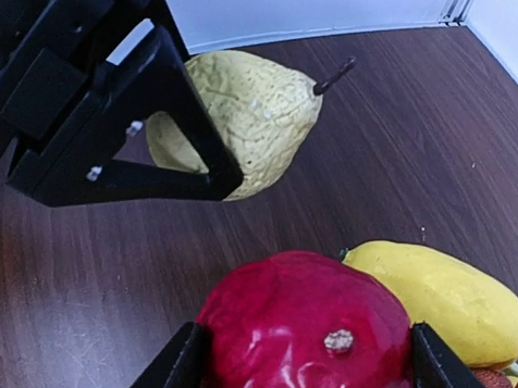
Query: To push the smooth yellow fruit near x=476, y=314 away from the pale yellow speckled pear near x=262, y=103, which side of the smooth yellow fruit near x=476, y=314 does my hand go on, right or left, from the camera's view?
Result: Left
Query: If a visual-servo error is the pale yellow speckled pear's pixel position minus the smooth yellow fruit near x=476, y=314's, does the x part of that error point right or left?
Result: Left
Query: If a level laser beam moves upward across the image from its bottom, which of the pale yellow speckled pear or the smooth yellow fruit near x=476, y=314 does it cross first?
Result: The smooth yellow fruit
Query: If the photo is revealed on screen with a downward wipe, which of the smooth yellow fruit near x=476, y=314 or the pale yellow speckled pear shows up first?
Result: The pale yellow speckled pear
